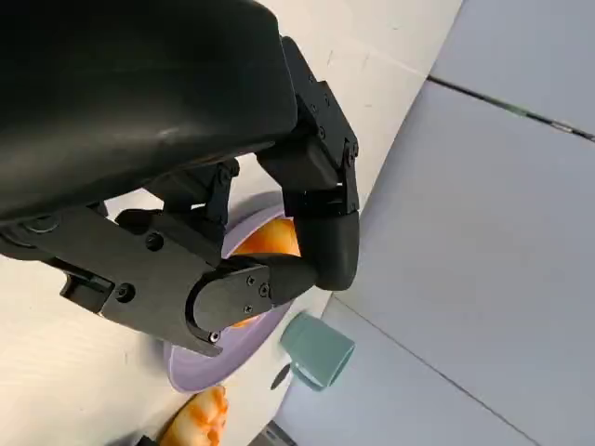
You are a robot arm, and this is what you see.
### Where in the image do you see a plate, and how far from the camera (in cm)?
column 200, row 371, 35.1 cm

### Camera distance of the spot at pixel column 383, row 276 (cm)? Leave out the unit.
59.4

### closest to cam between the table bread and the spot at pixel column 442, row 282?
table bread

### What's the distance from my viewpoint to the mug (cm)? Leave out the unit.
51.5

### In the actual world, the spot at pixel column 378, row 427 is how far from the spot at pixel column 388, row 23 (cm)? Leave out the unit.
62.9

